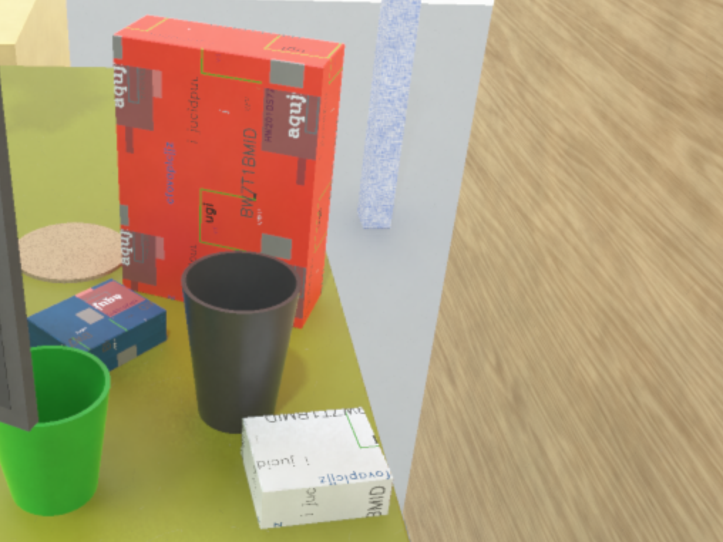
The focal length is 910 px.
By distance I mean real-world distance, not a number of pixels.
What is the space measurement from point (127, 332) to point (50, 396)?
0.110m

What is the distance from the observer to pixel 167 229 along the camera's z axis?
72.5cm

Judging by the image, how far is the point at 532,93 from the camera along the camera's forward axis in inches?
46.06

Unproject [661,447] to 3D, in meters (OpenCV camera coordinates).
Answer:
(0.274, 0.163, 0.871)

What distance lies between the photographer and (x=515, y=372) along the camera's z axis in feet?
4.014

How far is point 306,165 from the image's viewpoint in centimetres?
66.9

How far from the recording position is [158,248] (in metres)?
0.736

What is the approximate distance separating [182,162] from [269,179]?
70 millimetres

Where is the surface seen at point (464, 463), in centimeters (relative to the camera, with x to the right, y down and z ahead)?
(15.9, 29.8, 143.1)

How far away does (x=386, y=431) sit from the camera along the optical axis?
2.015 m

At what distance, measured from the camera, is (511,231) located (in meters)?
1.240

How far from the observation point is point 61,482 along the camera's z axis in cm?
52.3

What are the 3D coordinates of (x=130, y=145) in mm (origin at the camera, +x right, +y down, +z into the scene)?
(-179, -97, 696)

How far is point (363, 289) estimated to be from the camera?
8.264ft

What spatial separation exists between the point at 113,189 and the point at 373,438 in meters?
0.468
